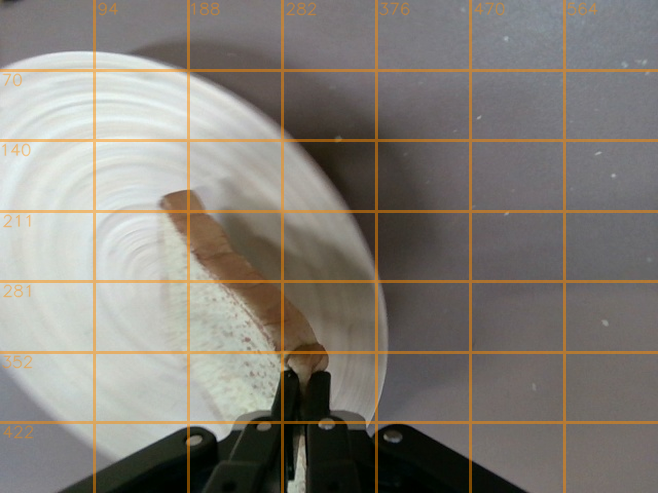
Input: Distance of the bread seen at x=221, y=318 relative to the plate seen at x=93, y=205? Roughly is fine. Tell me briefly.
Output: Close to 15 cm.
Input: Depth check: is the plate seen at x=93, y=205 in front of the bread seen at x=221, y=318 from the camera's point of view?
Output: No
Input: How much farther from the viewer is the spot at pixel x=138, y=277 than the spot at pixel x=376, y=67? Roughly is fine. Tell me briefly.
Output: By about 9 cm.
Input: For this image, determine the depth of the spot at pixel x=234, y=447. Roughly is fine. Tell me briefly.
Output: I'd say 11 cm.
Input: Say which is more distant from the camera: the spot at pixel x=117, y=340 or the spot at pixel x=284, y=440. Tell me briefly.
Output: The spot at pixel x=117, y=340.
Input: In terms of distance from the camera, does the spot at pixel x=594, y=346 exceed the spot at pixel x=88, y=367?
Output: No
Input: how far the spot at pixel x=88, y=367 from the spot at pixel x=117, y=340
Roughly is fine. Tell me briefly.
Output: I get 4 cm.
